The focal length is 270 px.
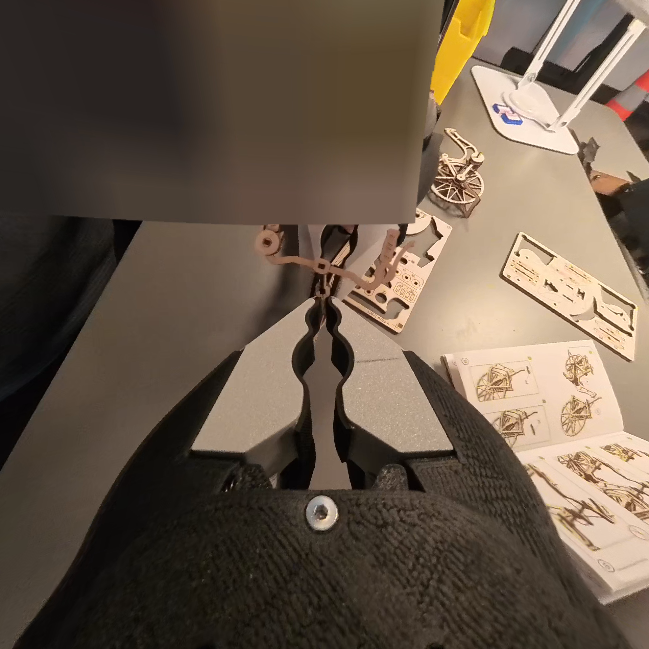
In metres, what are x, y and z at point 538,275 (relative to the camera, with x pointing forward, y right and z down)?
(0.320, 0.252, -0.057)

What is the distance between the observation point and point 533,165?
0.429 meters

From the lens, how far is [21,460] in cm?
16.2

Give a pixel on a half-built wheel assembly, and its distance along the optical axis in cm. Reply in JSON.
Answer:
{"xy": [456, 182], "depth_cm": 33.6}

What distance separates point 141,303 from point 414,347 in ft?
0.767

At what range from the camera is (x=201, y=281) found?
234 millimetres

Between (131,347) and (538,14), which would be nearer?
(131,347)

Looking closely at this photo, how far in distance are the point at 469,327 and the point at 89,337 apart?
0.324m

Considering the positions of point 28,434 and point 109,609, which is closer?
point 109,609

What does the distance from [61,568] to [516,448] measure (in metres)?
0.313

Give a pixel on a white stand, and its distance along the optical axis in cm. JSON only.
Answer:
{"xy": [526, 105], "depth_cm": 49.1}

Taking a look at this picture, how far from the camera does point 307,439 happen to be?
0.644 ft

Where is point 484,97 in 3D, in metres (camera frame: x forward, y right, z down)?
(0.482, 0.283, -0.401)

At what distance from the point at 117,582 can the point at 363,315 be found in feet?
0.746

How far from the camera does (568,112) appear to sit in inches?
17.37

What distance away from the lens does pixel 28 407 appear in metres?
0.242

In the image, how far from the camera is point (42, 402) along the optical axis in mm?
176

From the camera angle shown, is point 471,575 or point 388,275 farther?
point 388,275

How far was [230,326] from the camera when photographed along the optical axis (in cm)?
22.3
